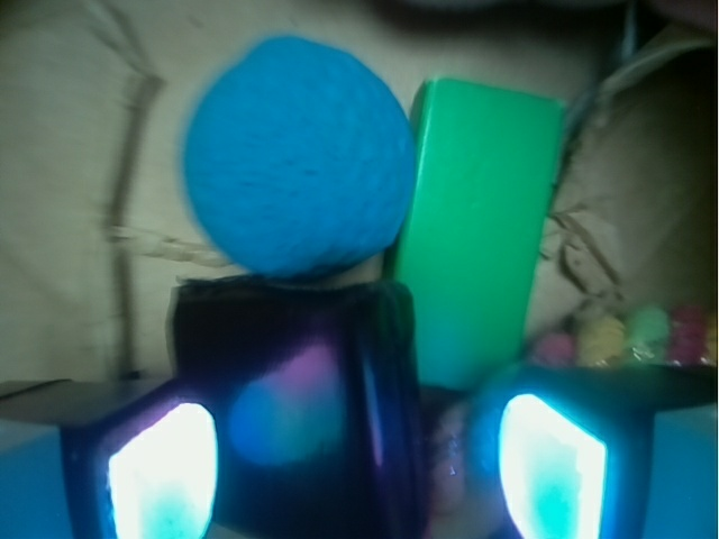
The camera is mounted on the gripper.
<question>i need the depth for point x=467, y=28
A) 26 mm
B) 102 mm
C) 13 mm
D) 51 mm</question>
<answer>B) 102 mm</answer>
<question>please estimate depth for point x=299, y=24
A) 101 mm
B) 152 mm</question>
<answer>A) 101 mm</answer>
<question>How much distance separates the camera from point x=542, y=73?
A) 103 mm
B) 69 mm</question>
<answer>A) 103 mm</answer>
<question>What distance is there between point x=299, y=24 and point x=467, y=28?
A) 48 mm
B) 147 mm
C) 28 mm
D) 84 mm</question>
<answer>A) 48 mm</answer>
